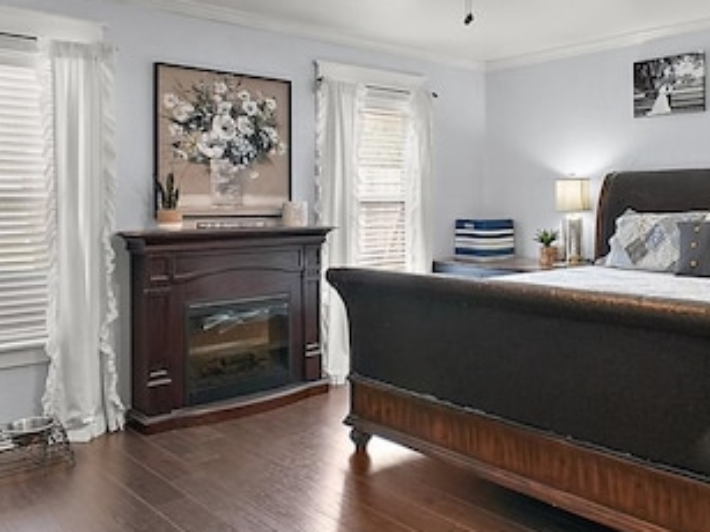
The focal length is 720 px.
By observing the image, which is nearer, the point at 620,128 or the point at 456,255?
the point at 620,128

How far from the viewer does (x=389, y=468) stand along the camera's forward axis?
3599mm

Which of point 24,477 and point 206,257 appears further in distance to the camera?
point 206,257

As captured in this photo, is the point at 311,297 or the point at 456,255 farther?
the point at 456,255

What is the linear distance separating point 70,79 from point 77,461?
2051 mm

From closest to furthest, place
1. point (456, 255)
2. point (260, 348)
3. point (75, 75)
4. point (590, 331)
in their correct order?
point (590, 331) < point (75, 75) < point (260, 348) < point (456, 255)

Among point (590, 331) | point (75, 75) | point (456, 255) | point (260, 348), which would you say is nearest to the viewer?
point (590, 331)

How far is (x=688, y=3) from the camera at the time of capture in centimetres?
419

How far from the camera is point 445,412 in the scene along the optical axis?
3.29 meters

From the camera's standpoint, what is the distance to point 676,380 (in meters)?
2.32

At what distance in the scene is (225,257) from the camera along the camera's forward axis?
4.59 meters

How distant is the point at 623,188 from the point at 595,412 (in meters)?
2.86

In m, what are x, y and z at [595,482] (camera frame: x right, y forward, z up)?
(0.91, 2.66, -0.81)

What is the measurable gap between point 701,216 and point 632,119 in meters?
1.19

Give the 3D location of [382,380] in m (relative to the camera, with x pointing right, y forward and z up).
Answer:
(0.15, 3.62, -0.56)

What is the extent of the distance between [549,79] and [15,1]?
3.84m

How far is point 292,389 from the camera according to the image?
193 inches

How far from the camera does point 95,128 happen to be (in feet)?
13.9

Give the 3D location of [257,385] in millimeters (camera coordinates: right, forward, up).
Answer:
(-612, 4843, -767)

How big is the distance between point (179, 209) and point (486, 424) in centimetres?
247

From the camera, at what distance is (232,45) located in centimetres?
479

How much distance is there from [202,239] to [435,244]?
7.46 feet

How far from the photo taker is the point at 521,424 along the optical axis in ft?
9.49
